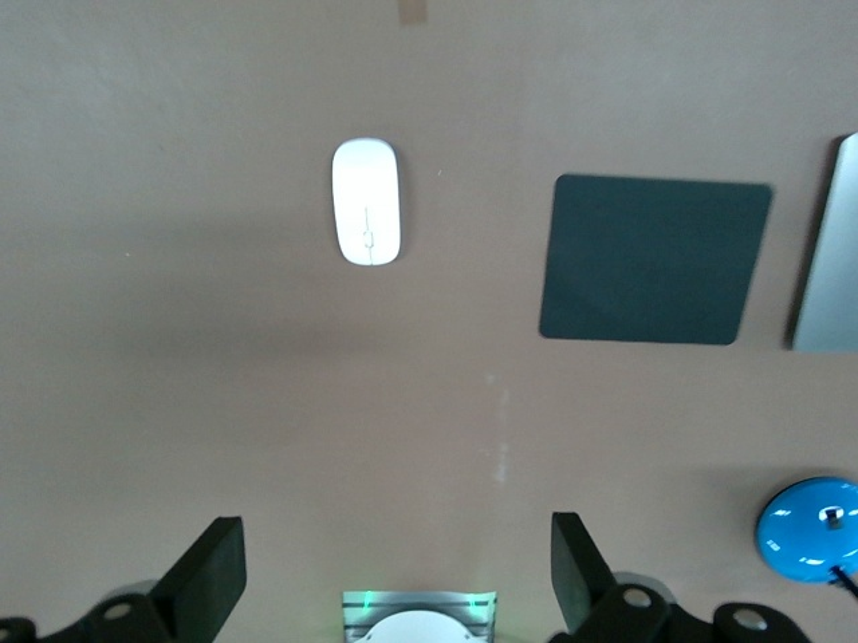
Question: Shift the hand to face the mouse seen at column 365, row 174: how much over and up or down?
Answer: left by 2in, then up by 7in

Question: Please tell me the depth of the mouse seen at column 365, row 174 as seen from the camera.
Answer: 18in

